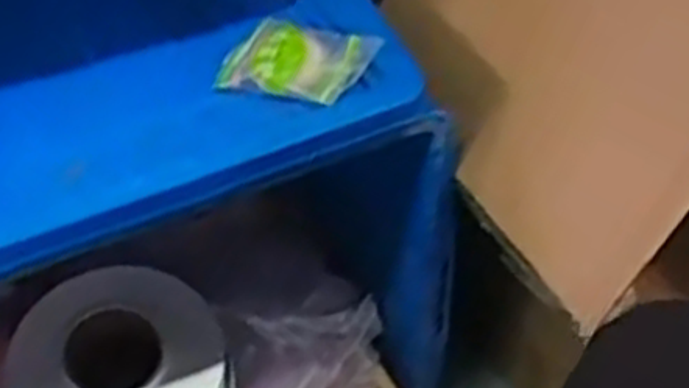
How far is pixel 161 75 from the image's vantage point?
2.550ft

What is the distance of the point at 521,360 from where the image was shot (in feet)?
3.39

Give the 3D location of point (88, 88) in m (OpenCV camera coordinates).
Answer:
(-0.187, -0.077, 0.776)

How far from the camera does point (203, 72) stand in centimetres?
77.0

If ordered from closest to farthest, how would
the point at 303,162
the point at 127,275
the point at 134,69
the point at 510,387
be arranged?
the point at 303,162
the point at 134,69
the point at 127,275
the point at 510,387

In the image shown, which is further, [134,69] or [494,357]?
[494,357]

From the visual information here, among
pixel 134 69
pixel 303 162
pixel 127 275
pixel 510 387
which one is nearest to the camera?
pixel 303 162

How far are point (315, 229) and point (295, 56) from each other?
236 mm

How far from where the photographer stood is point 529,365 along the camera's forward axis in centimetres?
101.5

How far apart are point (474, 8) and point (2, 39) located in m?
0.35

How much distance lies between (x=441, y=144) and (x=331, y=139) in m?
0.10

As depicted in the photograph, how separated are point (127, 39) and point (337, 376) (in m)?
0.34

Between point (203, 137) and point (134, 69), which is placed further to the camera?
point (134, 69)

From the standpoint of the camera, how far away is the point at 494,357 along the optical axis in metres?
1.09

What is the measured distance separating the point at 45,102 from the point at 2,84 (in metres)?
0.05

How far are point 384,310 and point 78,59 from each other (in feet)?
1.09

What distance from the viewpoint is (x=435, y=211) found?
81.3 cm

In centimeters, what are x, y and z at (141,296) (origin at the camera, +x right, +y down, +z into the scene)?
(-17.3, 8.7, 90.7)

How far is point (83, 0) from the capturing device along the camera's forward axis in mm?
827

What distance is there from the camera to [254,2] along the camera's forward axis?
0.82 m

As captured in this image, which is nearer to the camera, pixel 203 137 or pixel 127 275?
pixel 203 137

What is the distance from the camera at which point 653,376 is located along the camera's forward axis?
0.56 meters

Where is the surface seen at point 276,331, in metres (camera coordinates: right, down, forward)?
(-0.055, 0.111, 0.868)
